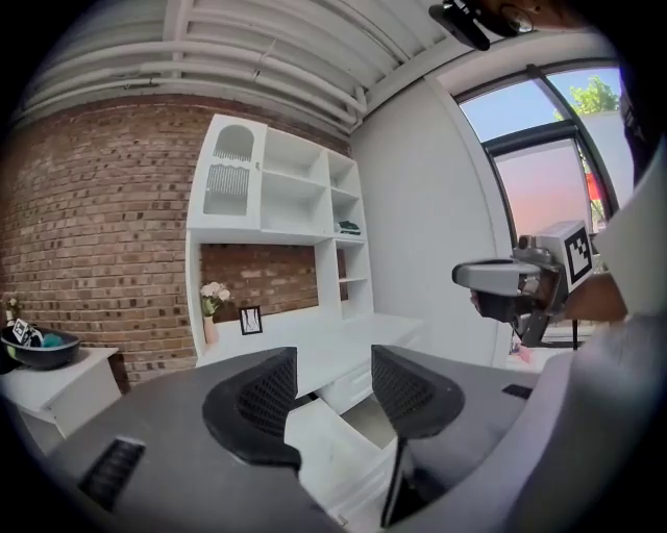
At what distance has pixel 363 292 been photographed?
114.0cm

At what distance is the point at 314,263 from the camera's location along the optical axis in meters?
1.21

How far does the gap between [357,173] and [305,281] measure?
38.15 inches

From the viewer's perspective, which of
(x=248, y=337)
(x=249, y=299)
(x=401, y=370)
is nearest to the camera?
(x=401, y=370)

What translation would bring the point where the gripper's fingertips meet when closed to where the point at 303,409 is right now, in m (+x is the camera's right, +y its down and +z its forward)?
(-0.114, 0.427, 0.305)

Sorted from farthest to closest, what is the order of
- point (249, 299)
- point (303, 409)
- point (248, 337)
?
point (249, 299) > point (248, 337) > point (303, 409)

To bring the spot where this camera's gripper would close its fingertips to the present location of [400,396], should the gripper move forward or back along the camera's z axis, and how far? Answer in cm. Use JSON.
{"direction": "back", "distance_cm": 4.0}

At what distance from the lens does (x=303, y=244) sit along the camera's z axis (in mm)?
1078

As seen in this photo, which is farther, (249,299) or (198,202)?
(249,299)

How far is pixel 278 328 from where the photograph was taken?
88.6 centimetres

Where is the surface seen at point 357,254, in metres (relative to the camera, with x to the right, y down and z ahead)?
(0.170, -0.092, 1.175)

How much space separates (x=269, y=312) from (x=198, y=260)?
531 millimetres

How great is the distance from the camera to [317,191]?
3.240 ft

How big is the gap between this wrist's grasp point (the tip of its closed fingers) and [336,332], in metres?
0.74

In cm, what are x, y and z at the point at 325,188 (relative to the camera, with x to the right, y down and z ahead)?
(-6.3, -50.5, 95.6)

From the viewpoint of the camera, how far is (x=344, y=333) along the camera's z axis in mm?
766

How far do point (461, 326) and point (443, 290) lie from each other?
27.7cm

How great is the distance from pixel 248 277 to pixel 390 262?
1106 millimetres

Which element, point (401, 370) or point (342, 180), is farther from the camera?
point (342, 180)

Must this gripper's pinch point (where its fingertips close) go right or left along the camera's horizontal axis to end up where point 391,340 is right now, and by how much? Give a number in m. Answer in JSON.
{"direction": "right", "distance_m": 0.236}

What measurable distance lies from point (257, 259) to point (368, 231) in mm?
1038

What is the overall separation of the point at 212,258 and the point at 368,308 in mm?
1075

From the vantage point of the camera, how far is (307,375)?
0.43 metres

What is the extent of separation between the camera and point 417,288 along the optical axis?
3.719ft

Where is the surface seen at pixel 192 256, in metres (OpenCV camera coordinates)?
(-0.622, -0.044, 0.545)

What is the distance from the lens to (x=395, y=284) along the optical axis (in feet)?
4.21

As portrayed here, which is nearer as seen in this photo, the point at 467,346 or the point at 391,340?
the point at 391,340
